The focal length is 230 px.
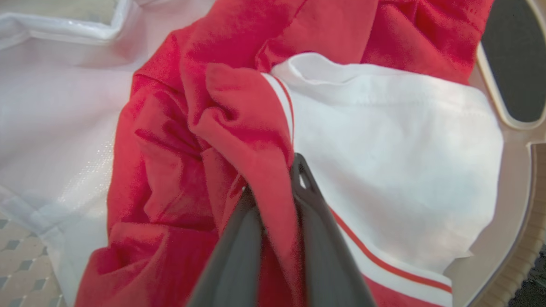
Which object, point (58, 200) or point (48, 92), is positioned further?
point (58, 200)

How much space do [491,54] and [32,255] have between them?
0.288m

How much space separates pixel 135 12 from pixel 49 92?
58 mm

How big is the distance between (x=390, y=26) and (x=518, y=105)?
89 millimetres

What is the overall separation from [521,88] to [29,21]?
0.798 feet

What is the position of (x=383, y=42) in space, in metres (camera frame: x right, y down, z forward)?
(0.063, -0.063, 0.125)

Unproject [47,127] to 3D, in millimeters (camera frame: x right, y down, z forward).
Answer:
(-118, -13, 114)

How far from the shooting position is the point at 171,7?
0.376 feet

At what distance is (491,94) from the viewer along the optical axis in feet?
0.423

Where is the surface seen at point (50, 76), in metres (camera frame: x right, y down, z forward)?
(-0.106, -0.036, 0.103)

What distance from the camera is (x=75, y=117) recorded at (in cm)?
12.4

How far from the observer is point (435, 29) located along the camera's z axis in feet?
0.399

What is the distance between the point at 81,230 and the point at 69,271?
0.079ft

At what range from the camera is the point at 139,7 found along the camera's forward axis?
0.105 metres

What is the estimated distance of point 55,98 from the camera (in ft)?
0.362

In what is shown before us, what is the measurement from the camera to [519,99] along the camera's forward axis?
12.2cm

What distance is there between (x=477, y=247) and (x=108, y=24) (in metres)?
0.234

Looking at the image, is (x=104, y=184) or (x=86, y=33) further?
(x=104, y=184)

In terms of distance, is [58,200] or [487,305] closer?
[487,305]

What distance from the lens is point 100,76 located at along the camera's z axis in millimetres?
122

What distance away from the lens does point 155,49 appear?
129 mm
